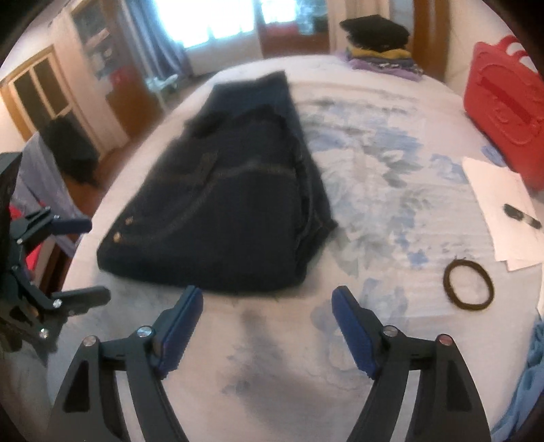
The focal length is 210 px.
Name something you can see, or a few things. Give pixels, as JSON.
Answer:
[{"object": "black hair band", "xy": [469, 285]}]

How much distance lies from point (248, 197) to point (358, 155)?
0.15 metres

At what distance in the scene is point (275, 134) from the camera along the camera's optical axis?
0.21 m

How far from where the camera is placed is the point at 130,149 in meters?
1.98

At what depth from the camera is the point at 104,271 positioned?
20.7 cm

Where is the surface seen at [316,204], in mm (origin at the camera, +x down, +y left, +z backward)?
(-22, -44, -180)

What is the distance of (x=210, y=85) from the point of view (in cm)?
50.7

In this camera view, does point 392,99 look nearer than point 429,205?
No

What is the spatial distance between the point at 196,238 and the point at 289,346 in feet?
0.37

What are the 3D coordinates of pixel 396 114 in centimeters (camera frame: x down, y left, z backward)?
(-20.3, -23.2, -27.4)

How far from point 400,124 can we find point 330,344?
1.076ft

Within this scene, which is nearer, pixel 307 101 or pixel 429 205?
pixel 429 205

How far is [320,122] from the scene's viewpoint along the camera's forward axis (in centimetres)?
27.7

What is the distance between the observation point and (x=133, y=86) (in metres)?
1.69

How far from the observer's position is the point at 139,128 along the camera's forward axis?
83.66 inches

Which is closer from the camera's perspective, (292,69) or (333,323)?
(333,323)

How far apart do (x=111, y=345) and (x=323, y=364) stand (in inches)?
5.21

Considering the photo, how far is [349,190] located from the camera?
0.651 feet
